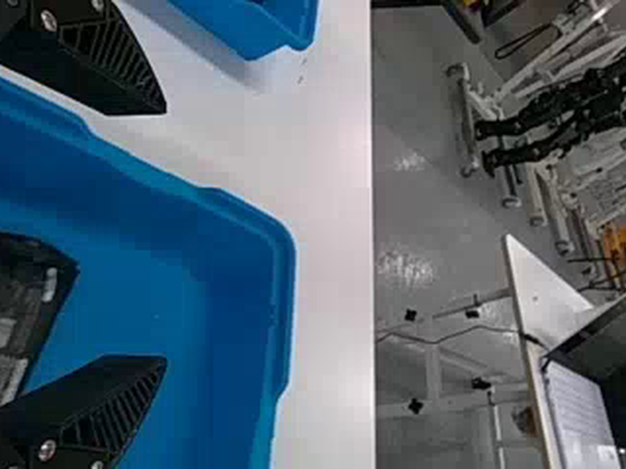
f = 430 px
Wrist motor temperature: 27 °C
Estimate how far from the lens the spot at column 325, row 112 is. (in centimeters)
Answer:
55.7 centimeters.
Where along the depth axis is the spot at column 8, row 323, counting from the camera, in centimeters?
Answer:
21.9 centimeters.
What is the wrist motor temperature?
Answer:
The wrist motor temperature is 27 °C.
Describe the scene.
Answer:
Two black gripper fingers reach in from the left over a white table with blue plastic bins, and a dark object lies in the nearer bin. On the right is a shiny grey floor with another table, a laptop, and pale metal frames. A pair of black robot-like legs can also be seen near the frames.
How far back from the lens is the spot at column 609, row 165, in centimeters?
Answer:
426.9 centimeters.
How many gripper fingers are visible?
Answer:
Two gripper fingers are visible.
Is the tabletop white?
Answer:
Yes, the tabletop is white.
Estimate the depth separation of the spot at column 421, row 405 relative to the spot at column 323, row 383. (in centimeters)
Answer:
76.0 centimeters.
